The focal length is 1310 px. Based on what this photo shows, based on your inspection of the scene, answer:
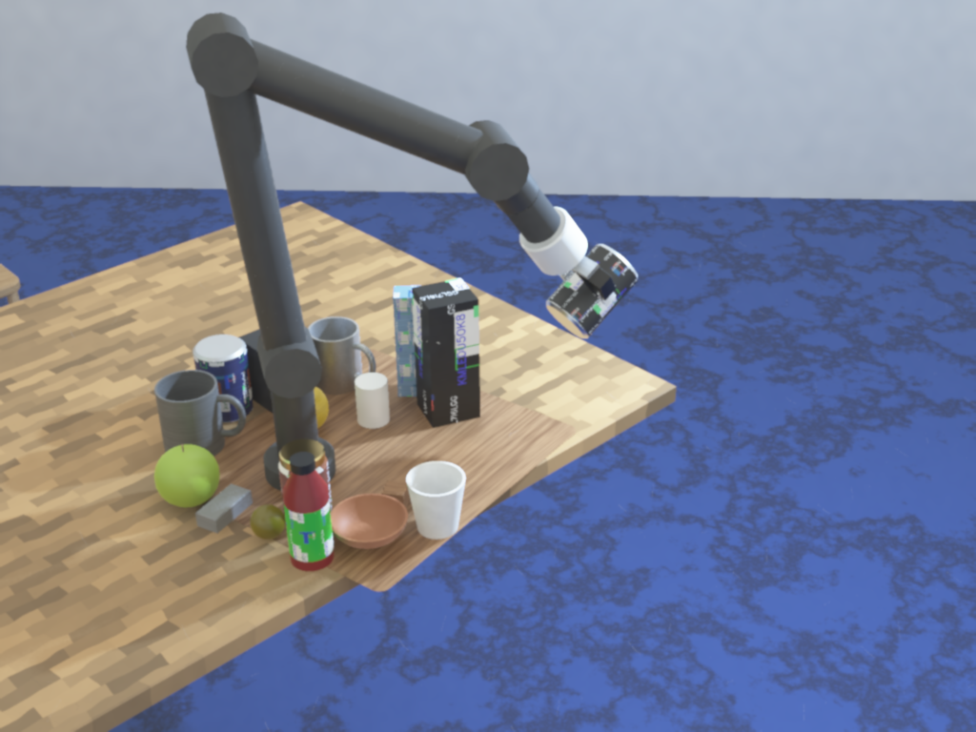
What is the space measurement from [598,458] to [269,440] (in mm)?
1660

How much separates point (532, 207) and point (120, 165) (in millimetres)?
3628

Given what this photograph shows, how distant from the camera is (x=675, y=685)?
8.833ft

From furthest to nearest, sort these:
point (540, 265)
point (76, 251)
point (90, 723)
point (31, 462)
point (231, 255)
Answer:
point (76, 251) → point (231, 255) → point (31, 462) → point (540, 265) → point (90, 723)

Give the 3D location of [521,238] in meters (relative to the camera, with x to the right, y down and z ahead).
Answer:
(0.043, -0.162, 1.664)

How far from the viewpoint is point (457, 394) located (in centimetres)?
185.0

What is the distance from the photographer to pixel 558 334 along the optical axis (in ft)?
6.862

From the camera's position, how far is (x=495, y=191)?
154.0 centimetres

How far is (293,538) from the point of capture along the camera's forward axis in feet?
5.180

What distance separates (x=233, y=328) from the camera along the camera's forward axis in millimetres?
2118

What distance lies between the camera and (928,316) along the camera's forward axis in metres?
4.011

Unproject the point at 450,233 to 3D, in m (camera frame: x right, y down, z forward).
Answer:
(-0.131, -0.460, 4.551)

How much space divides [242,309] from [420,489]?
0.652 metres

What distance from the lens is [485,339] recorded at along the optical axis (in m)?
2.078

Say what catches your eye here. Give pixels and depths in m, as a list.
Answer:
- cylinder (372, 400): 1.839 m
- bowl (368, 520): 1.675 m

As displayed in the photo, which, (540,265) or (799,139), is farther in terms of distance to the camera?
(799,139)

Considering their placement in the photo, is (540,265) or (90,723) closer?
(90,723)

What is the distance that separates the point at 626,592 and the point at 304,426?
1.422 metres
